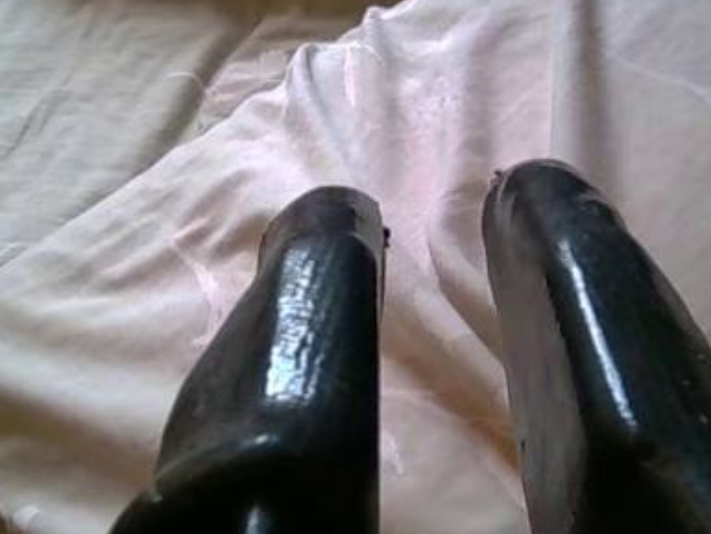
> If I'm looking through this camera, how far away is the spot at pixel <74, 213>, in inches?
20.8 in
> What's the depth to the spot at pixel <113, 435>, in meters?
0.283 m
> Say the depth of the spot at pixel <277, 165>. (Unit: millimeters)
352 mm
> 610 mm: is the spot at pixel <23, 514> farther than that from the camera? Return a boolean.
false
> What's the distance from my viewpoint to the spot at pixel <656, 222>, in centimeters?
27.6 cm
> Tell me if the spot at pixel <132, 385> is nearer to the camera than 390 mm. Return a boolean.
true
